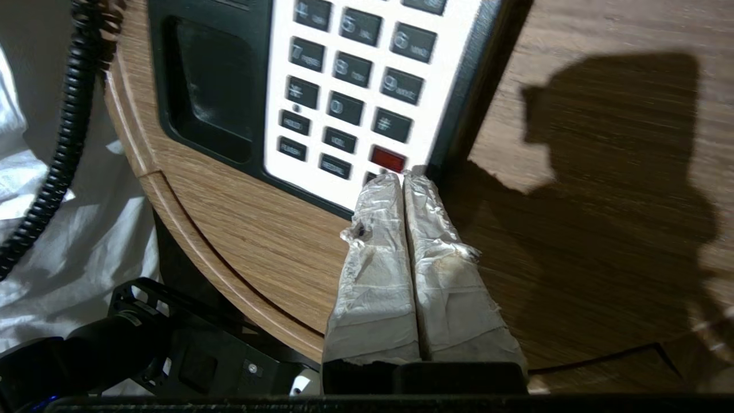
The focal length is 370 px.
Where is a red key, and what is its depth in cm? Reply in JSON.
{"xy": [389, 159], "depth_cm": 14.1}
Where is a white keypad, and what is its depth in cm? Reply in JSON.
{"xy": [343, 86], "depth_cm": 13.7}
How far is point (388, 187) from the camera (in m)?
0.114
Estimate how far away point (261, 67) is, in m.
0.148
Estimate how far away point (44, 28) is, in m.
0.441
